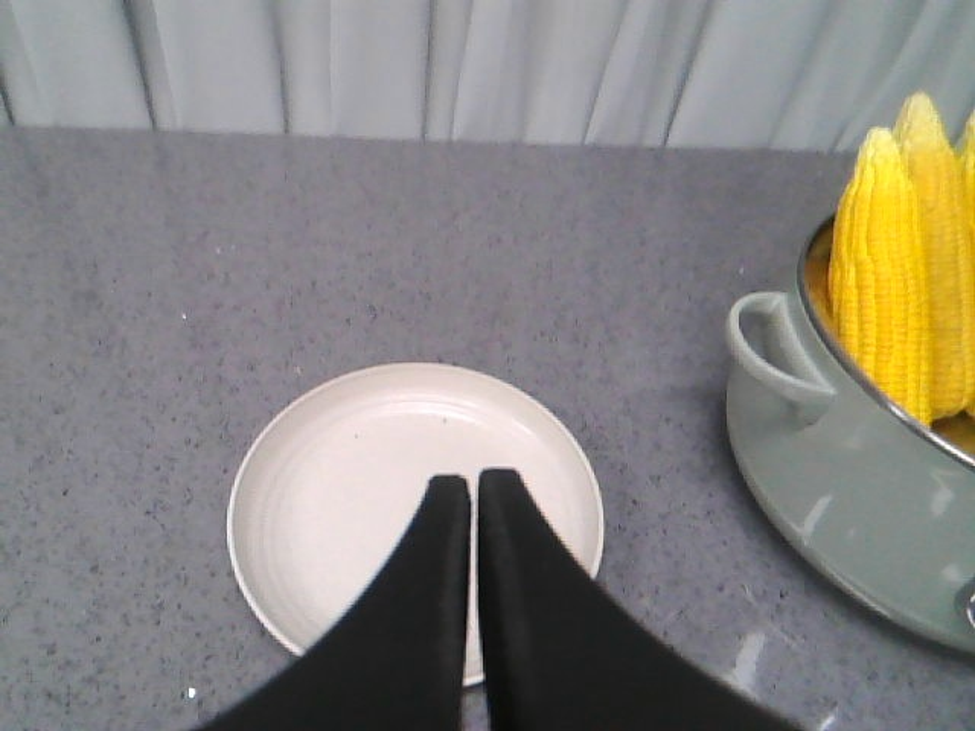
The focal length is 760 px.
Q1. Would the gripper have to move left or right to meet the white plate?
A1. To reach the white plate, the hand has to go left.

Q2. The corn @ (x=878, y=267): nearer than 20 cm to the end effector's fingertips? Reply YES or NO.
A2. NO

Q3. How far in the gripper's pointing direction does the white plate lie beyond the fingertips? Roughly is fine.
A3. Ignoring sideways offset, the white plate is ahead of the fingertips along the gripper's axis by 26 cm.

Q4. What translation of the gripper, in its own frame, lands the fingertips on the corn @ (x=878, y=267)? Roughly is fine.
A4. In the gripper's own frame, the offset from the fingertips to the corn @ (x=878, y=267) is 21 cm right, 4 cm down and 26 cm forward.

